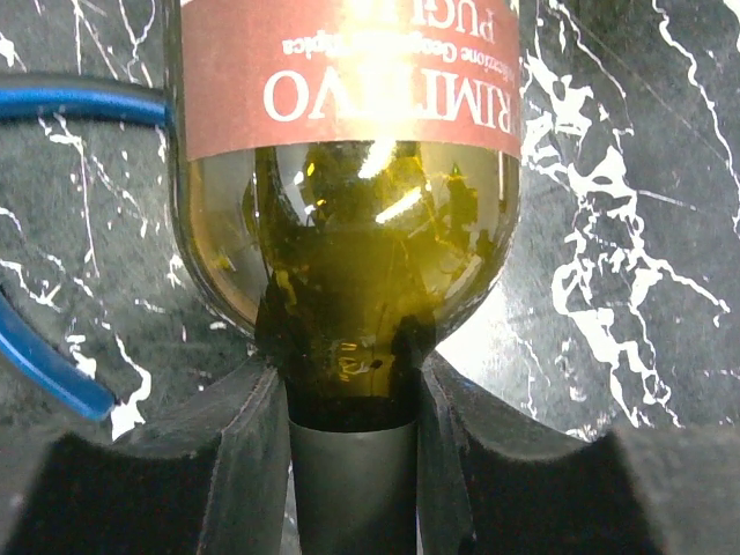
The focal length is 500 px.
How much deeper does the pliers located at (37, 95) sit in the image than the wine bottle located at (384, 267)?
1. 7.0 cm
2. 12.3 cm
1. 7.0 cm

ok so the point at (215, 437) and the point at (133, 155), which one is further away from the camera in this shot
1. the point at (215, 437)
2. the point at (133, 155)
2. the point at (133, 155)

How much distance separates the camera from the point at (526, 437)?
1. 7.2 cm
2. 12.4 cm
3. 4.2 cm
1. 7.2 cm

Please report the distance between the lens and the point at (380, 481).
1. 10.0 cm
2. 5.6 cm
1. 10.0 cm

